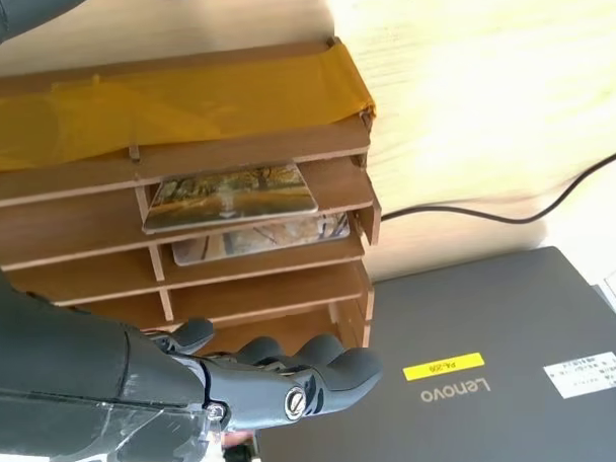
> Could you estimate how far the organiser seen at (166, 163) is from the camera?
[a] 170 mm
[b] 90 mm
a
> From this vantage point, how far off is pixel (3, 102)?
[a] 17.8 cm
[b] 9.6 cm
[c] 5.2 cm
a
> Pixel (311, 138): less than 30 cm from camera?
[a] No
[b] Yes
b
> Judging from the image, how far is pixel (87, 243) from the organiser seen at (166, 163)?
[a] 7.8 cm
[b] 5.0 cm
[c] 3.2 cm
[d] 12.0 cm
b
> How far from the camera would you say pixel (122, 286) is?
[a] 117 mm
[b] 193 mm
b
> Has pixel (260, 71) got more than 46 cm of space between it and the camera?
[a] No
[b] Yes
a
